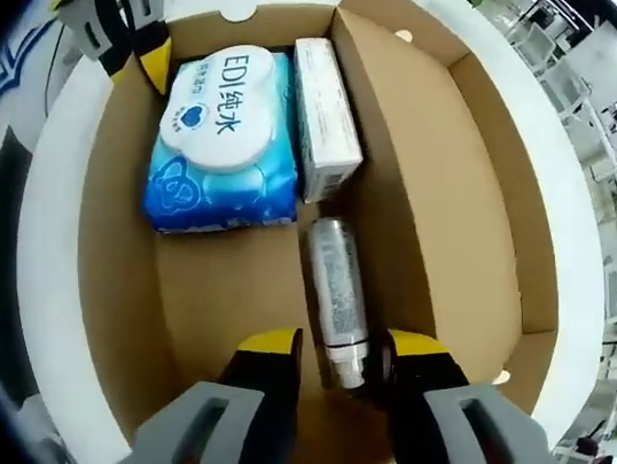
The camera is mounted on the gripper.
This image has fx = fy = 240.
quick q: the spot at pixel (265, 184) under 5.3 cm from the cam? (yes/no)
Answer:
no
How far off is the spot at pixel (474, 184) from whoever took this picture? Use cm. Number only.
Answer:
13.5
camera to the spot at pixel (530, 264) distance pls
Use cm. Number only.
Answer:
14.3
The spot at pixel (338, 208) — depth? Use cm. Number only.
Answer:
17.2
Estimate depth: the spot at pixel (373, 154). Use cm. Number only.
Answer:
11.7
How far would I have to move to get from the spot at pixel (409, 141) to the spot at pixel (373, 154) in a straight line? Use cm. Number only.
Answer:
2.0
